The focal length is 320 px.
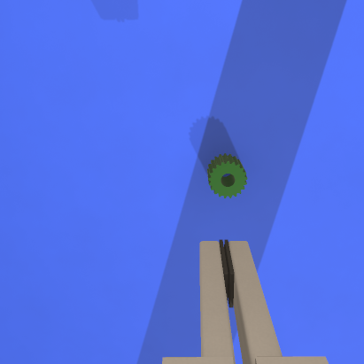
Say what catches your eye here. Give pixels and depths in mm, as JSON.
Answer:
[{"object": "gear", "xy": [227, 182], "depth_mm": 238}]

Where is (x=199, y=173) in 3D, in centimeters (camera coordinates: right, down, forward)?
(1.4, -0.7, 25.0)

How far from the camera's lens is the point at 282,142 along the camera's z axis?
239mm

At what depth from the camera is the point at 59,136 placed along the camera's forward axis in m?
0.245

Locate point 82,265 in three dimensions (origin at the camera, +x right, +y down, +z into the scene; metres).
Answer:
(-0.084, 0.071, 0.282)

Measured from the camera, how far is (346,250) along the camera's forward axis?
267 mm

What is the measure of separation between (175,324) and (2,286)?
15.6cm

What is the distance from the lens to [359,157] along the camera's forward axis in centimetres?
24.1

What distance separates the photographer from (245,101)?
0.230 meters

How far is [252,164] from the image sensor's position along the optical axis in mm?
246

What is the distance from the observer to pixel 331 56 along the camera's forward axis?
0.712ft

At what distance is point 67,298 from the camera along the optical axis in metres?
0.294

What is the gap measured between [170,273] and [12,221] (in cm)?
13.8
